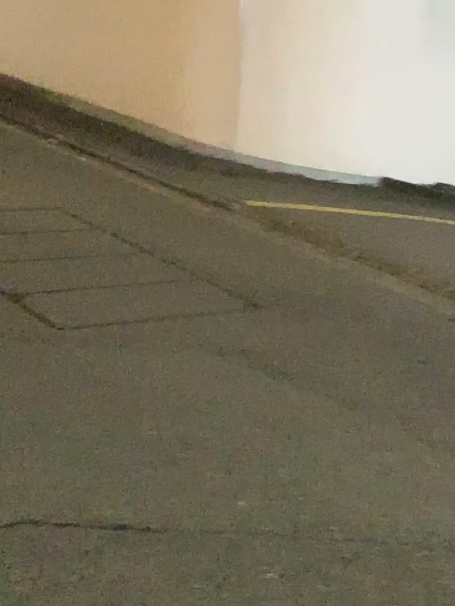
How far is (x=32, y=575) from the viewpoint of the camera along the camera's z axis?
298 centimetres

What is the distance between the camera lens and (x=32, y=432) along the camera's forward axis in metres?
3.85

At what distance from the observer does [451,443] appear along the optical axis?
4.18m

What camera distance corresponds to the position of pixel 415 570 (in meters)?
3.23

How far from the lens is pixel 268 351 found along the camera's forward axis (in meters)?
4.96

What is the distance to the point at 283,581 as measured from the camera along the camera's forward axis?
10.2ft
